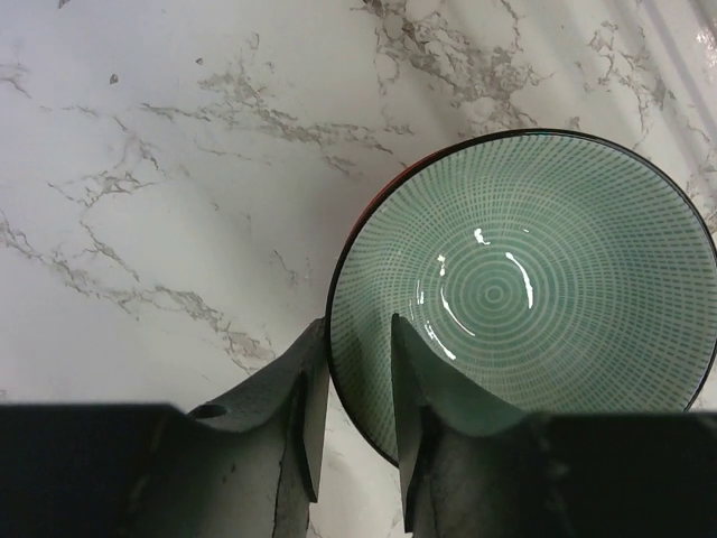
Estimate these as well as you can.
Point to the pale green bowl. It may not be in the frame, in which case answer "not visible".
(x=527, y=291)

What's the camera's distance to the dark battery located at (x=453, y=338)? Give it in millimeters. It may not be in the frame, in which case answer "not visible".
not visible

